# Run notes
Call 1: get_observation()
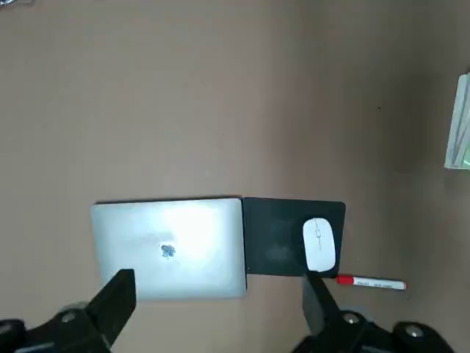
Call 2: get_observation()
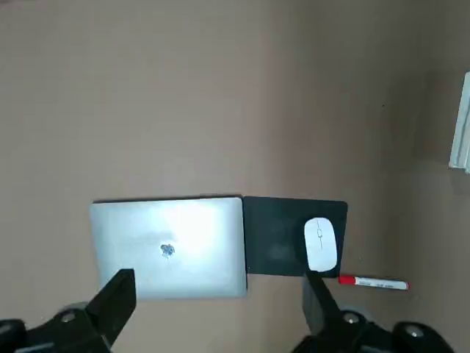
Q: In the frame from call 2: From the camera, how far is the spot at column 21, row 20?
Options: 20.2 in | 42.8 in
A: 20.2 in
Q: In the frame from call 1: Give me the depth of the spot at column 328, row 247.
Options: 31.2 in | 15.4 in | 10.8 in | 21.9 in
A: 21.9 in
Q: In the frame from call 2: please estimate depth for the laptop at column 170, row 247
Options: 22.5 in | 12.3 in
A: 22.5 in
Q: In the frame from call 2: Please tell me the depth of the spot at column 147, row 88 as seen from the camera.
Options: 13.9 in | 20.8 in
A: 20.8 in
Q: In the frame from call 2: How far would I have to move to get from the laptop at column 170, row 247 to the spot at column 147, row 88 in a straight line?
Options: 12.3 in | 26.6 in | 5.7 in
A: 12.3 in
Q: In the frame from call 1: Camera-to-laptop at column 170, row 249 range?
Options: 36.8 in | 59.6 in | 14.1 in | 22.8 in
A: 22.8 in
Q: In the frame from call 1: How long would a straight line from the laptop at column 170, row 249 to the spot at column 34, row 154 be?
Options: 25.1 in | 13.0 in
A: 13.0 in
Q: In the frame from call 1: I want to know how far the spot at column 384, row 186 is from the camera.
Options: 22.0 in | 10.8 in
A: 22.0 in
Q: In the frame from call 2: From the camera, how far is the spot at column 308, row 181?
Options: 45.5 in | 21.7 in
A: 21.7 in
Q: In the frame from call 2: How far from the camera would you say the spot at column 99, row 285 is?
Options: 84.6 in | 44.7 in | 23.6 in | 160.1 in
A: 23.6 in
